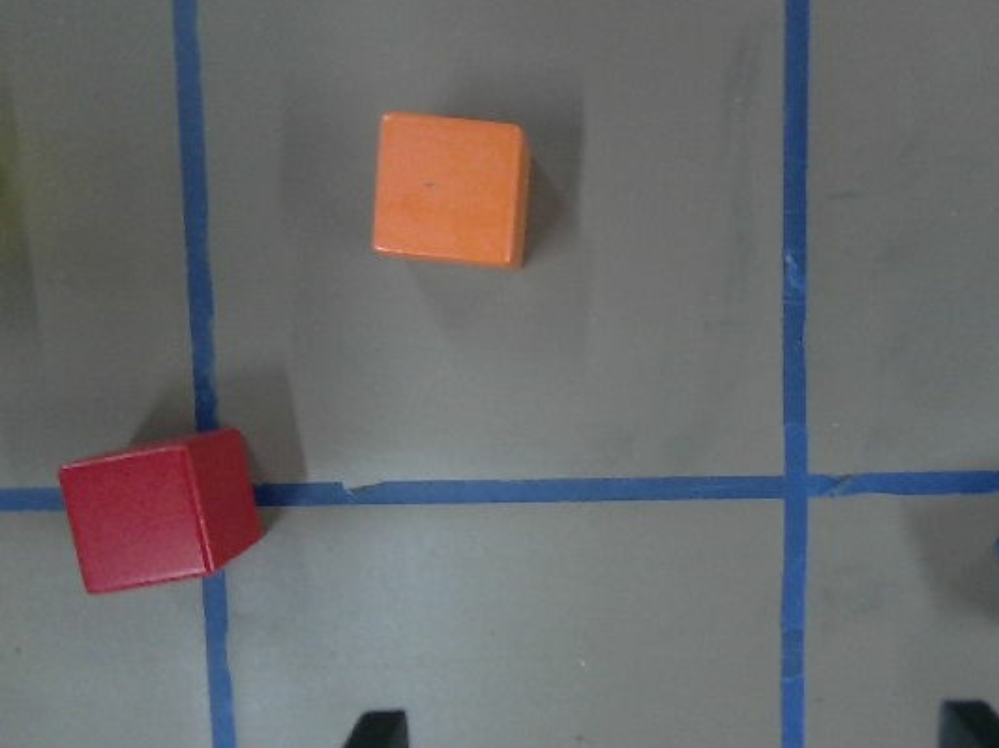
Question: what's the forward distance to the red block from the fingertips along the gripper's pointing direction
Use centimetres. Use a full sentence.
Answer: Measured along the approach axis, the fingertips are short of the red block by 16 centimetres.

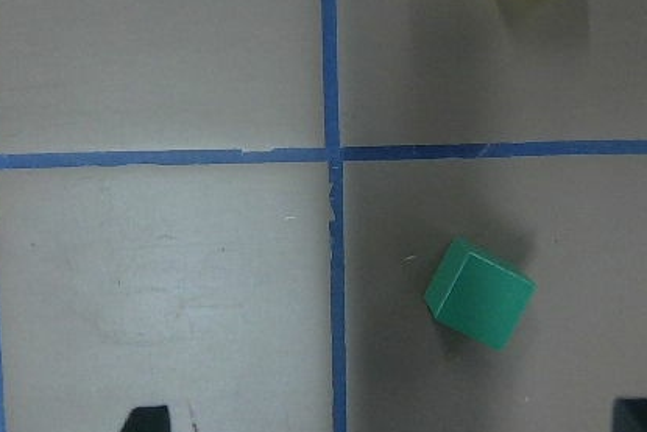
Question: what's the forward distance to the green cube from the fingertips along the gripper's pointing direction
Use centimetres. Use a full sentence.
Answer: Measured along the approach axis, the fingertips are short of the green cube by 29 centimetres.

